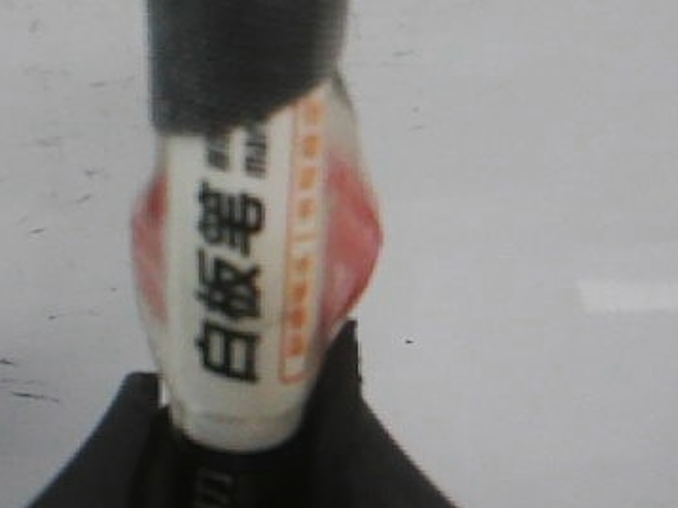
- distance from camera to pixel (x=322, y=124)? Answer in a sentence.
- That's 8.5 cm.
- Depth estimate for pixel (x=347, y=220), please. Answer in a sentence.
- It's about 10.2 cm away.
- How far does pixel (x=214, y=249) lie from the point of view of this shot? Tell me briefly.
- Around 8.8 cm.
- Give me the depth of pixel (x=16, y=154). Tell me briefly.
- Looks like 21.4 cm.
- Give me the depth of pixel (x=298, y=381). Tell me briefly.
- Around 9.9 cm.
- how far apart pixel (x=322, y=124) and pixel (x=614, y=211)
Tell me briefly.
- approx 15.8 cm
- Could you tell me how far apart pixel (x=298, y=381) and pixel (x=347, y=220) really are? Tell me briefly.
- Looks like 1.8 cm.
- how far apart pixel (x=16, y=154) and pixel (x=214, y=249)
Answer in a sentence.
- The distance is about 14.3 cm.
